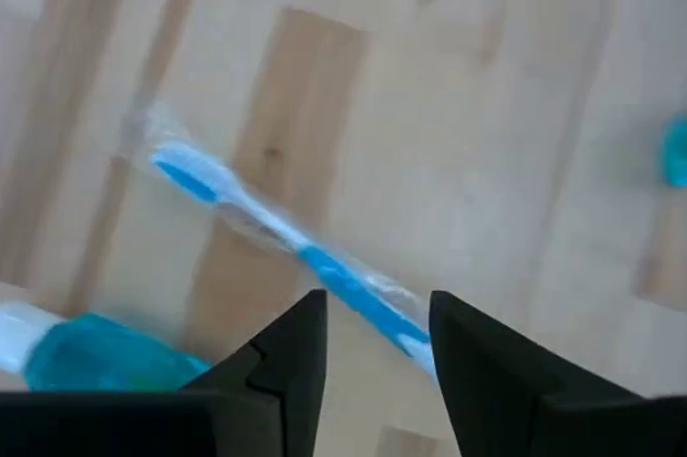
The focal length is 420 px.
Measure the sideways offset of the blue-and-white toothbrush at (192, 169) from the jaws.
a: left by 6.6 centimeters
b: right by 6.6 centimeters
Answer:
a
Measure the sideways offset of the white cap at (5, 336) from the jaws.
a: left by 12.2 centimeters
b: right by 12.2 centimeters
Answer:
a
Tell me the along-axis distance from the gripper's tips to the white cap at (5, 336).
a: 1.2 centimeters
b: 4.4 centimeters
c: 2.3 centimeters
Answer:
c
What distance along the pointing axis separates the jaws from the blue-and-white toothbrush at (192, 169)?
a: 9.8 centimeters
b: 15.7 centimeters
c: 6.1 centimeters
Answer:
c
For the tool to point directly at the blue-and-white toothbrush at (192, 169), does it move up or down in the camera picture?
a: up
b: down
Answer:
a
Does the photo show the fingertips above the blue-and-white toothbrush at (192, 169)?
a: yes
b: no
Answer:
b
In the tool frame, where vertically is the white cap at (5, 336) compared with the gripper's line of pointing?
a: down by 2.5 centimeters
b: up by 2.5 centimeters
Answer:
a
